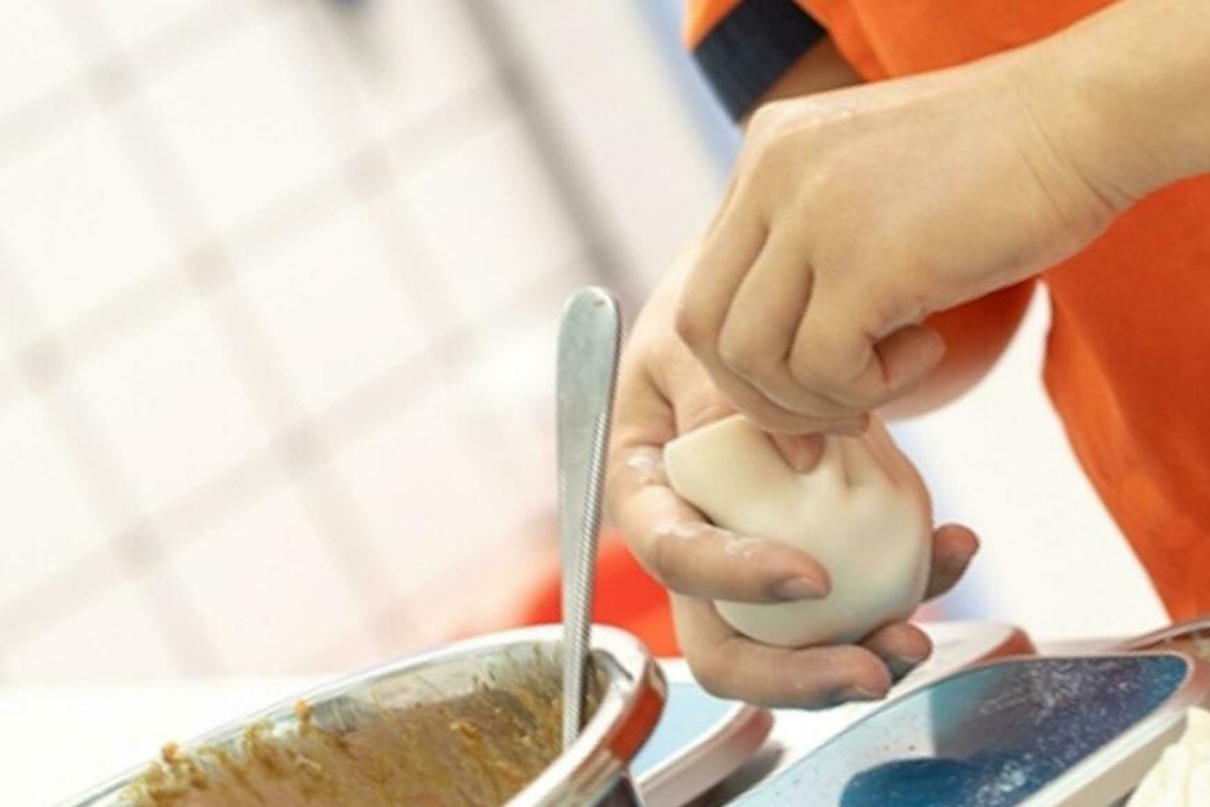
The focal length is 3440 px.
1. Give me the depth of the metal spoon. In mm, please. Roughly is fine. Answer in JSON.
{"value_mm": 982}
